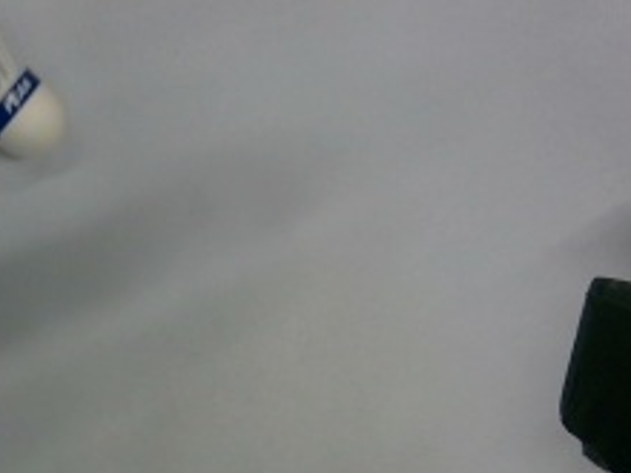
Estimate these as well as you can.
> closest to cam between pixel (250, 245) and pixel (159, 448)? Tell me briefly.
Of pixel (250, 245) and pixel (159, 448), the lower depth value goes to pixel (159, 448).
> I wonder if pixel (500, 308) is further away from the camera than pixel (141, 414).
yes
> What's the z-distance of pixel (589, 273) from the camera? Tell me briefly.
The camera is separated from pixel (589, 273) by 31.0 centimeters.
